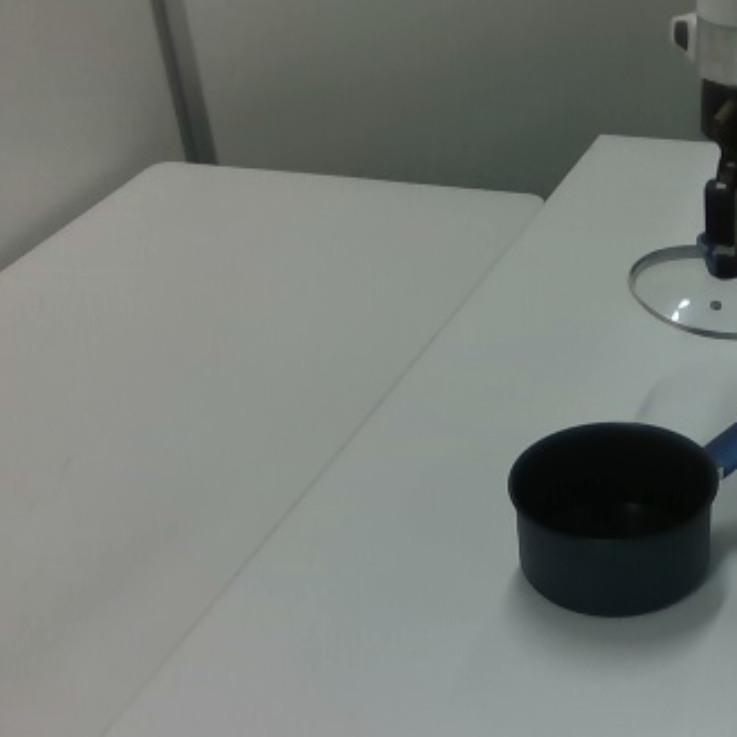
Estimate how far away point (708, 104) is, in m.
1.149
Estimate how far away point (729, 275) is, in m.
1.223
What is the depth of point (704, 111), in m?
1.160
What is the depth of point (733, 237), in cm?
117.6
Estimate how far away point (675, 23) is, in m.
1.181
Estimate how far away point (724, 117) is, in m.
1.142
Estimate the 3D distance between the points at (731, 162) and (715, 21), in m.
0.120
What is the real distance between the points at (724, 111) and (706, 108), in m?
0.021
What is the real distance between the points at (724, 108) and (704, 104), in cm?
2.7
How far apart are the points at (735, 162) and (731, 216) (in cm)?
4.5
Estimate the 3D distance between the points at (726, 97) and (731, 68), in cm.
3.0
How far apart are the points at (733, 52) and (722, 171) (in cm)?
10.4
